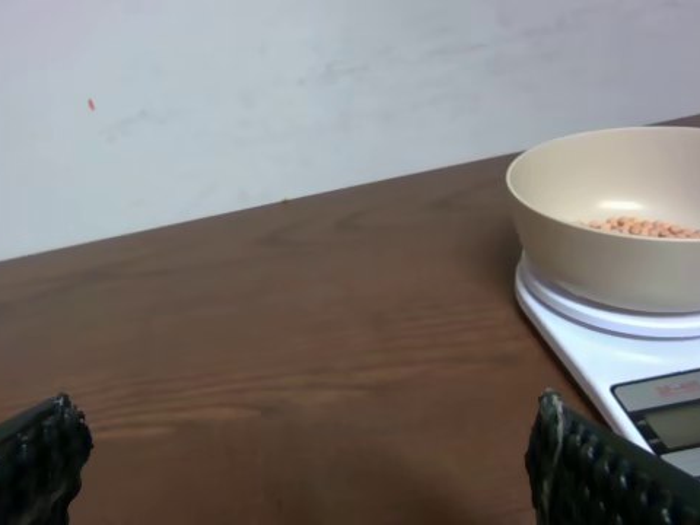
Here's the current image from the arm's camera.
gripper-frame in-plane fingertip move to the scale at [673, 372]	right: 20.0 cm and down: 9.6 cm
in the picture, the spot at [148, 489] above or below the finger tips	below
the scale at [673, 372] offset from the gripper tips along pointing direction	13.5 cm
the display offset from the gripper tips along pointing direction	10.6 cm
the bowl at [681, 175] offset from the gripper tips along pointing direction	25.9 cm
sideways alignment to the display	right: 19.3 cm
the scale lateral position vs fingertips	right: 20.0 cm
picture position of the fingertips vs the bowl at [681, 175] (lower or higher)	lower
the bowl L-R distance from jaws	right: 26.5 cm
